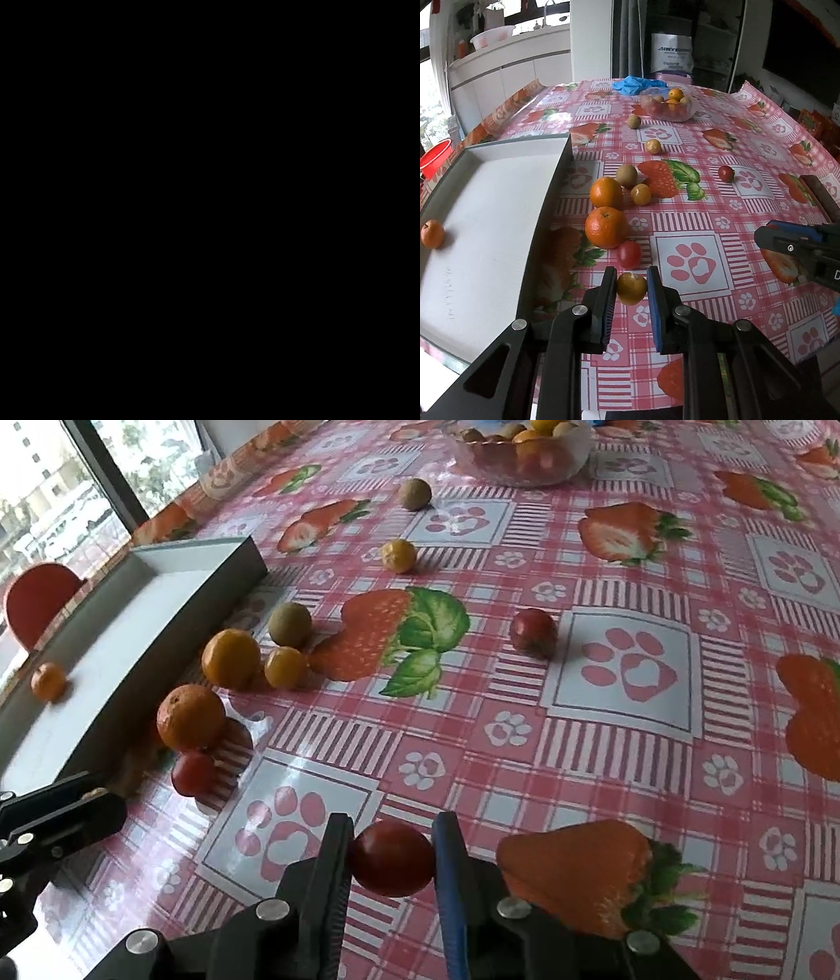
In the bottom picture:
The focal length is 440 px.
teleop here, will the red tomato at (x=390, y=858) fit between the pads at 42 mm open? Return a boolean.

true

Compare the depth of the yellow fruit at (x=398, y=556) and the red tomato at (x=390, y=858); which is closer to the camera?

the red tomato

